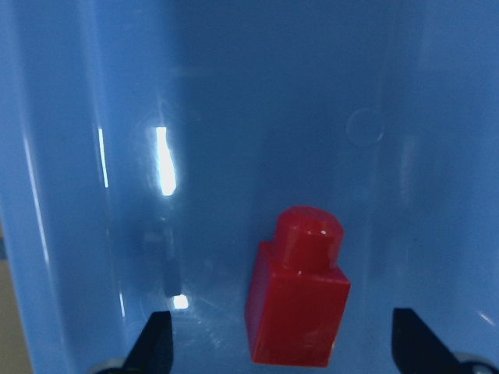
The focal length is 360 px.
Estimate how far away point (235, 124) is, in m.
0.142
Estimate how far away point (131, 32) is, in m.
0.129
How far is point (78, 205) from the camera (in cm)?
13.3
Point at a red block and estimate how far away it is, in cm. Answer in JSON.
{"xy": [296, 296], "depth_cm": 13.4}
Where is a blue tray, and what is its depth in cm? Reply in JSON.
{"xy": [235, 93], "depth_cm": 13.9}
